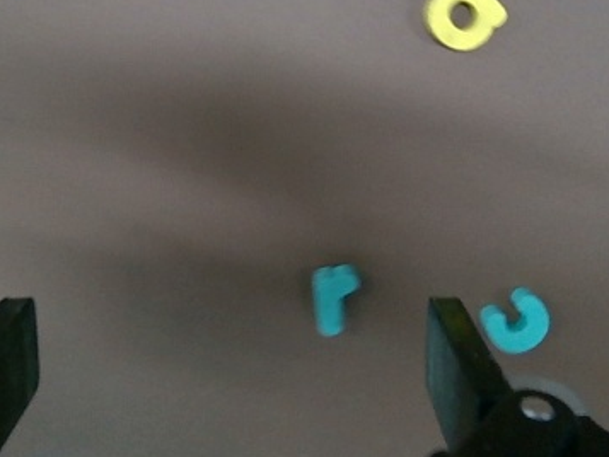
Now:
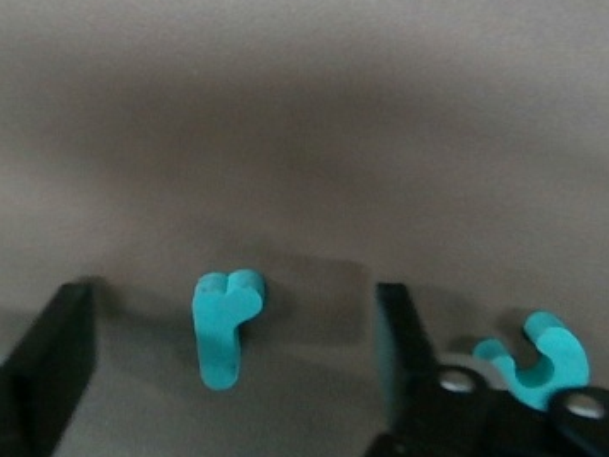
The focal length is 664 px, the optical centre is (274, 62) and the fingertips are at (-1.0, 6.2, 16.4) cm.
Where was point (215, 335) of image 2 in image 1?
[328, 303]
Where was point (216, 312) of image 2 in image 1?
[328, 289]
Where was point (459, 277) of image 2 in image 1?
[473, 268]
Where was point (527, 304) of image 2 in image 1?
[513, 282]
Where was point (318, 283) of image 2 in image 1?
[387, 270]
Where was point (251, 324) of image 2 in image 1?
[347, 297]
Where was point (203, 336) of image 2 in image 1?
[320, 304]
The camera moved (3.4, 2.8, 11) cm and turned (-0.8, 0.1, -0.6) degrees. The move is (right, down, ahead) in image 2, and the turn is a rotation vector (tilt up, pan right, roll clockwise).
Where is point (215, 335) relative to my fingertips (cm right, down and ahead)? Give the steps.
Same point in image 1: (328, 303)
Lens distortion: small
With the camera's turn undone = (328, 303) rotated by (0.8, -0.1, 0.6) degrees = (324, 293)
Disparity in x = 324 - 215 = 109 px
Pixels from centre = 324 - 274 = 50 px
Depth = (focal length × move right - pixels from centre × move ahead) / disparity = (664 × 3.4 - 50 × 11) / 109 = (2257.6 - 550) / 109 = 1707.6 / 109 = 15.7 cm
Right of the camera = (x - centre x) × depth / focal length = (215 - 274) × 15.7 / 664 = -1.4 cm
Down from the camera = (y - centre y) × depth / focal length = (335 - 62) × 15.7 / 664 = 6.5 cm
Offset = (right, down, depth) - fingertips = (-1.4, 6.5, 15.7) - (-1.0, 6.2, 16.4) = (-0.4, 0.3, -0.7) cm
Would the fingertips close on that exact spot? yes
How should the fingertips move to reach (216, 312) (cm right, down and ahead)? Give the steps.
Same point in image 1: (328, 289)
Lens distortion: small
With the camera's turn undone = (328, 289) rotated by (0.8, -0.1, 0.6) degrees = (324, 279)
Disparity in x = 324 - 216 = 108 px
Pixels from centre = 324 - 274 = 50 px
Depth = (focal length × move right - pixels from centre × move ahead) / disparity = (664 × 3.4 - 50 × 11) / 108 = (2257.6 - 550) / 108 = 1707.6 / 108 = 15.8 cm
Right of the camera = (x - centre x) × depth / focal length = (216 - 274) × 15.8 / 664 = -1.4 cm
Down from the camera = (y - centre y) × depth / focal length = (312 - 62) × 15.8 / 664 = 5.9 cm
Offset = (right, down, depth) - fingertips = (-1.4, 5.9, 15.8) - (-1.0, 6.2, 16.4) = (-0.4, -0.3, -0.6) cm
Would the fingertips close on that exact spot? yes
